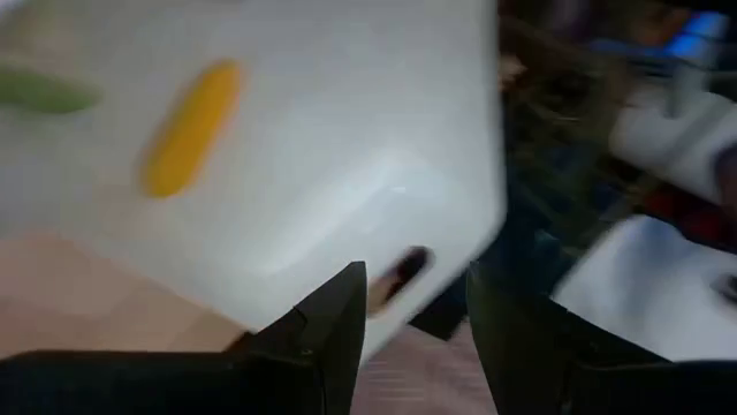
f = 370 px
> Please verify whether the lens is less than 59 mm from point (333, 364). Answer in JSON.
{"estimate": false}
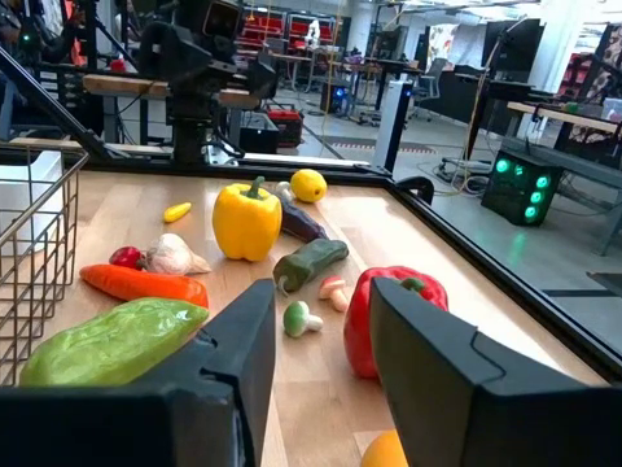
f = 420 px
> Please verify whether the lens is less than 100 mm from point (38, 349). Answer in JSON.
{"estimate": false}
